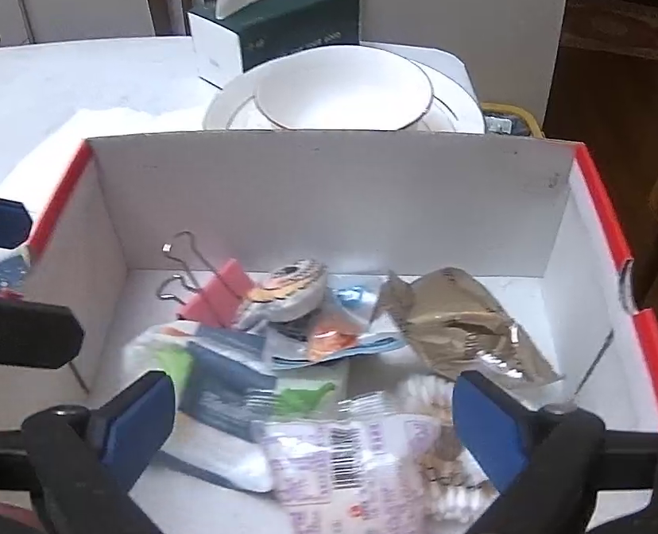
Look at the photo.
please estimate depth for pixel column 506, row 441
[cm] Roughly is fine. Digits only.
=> 11
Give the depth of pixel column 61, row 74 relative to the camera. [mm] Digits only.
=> 592
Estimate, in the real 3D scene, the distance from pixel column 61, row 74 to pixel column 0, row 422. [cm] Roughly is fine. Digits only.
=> 49
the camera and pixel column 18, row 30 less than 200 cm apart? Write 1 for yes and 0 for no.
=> 1
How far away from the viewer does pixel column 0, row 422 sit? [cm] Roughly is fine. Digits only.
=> 22
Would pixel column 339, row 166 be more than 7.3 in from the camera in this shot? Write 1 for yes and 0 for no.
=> 1
